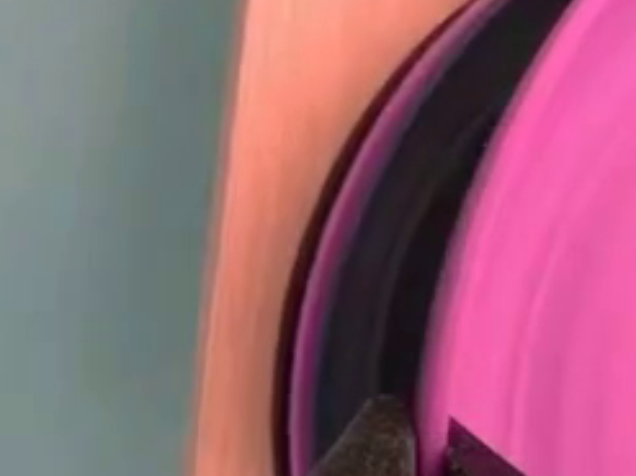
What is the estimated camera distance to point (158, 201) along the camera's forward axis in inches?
12.59

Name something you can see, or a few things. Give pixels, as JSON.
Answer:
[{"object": "dark plate", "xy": [374, 281]}]

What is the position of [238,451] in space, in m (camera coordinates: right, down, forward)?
(-0.018, 0.047, 0.182)

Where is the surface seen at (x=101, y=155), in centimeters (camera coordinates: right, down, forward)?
(-8.0, -3.0, 31.2)

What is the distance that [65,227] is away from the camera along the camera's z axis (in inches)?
12.07

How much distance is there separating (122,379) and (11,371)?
0.130 ft

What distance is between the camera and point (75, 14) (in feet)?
1.01

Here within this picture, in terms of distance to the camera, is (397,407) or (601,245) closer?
(397,407)

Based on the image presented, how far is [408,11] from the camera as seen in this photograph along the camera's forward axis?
0.20 metres

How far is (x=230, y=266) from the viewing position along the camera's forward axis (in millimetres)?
181

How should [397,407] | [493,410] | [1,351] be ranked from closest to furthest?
[397,407], [493,410], [1,351]

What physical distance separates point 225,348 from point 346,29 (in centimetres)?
7.8

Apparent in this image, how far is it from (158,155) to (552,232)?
0.710 feet

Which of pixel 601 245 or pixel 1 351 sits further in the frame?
pixel 1 351

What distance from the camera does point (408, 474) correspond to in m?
0.08

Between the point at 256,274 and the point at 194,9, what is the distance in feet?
0.57

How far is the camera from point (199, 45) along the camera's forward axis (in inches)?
12.86

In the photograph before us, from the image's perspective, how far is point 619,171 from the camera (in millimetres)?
133
